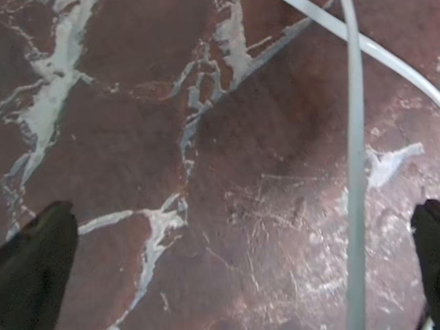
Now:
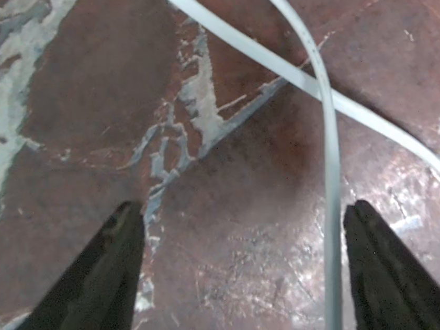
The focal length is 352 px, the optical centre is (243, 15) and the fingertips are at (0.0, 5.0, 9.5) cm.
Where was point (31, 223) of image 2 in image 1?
[82, 147]
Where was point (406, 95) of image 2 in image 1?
[409, 38]
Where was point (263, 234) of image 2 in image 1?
[285, 158]
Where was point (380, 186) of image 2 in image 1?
[387, 117]
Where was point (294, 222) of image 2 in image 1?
[312, 148]
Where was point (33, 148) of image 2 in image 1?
[87, 82]
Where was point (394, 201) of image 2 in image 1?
[400, 130]
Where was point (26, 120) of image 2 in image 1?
[82, 57]
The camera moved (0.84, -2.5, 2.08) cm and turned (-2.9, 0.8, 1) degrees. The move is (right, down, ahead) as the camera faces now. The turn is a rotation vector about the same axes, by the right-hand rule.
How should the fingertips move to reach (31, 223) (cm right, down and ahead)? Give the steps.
Match in image 1: (82, 147)
Lens distortion: small
With the camera's turn undone = (82, 147) rotated by (2.9, -0.8, -1) degrees = (81, 131)
Parallax in y = 131 - 223 = -92 px
Pixels from centre = 131 - 15 = 116 px
Depth = (focal length × move down - pixels from centre × move ahead) / parallax = (352 × (-2.5) - 116 × 2.08) / (-92) = (-880 - 241.28) / (-92) = -1121.28 / (-92) = 12.2 cm
Right of the camera ≈ -7.4 cm
Down from the camera ≈ 6.7 cm
From the fingertips = (right, down, depth) - fingertips = (-7.4, 6.7, 12.2) - (0.0, 5.0, 9.5) = (-7.4, 1.7, 2.7) cm
Would closing now pinch that exact spot? no
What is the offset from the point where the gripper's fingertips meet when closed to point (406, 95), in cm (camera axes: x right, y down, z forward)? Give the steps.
Match in image 1: (409, 38)
Lens distortion: small
With the camera's turn undone = (409, 38) rotated by (2.9, -0.8, -1) degrees = (403, 17)
Parallax in y = 17 - 95 = -78 px
Pixels from centre = 17 - 15 = 2 px
Depth = (focal length × move down - pixels from centre × move ahead) / parallax = (352 × (-2.5) - 2 × 2.08) / (-78) = (-880 - 4.16) / (-78) = -884.16 / (-78) = 11.3 cm
Right of the camera ≈ 5.2 cm
Down from the camera ≈ 2.4 cm
From the fingertips = (right, down, depth) - fingertips = (5.2, 2.4, 11.3) - (0.0, 5.0, 9.5) = (5.2, -2.6, 1.8) cm
Would closing now pinch that exact spot? no
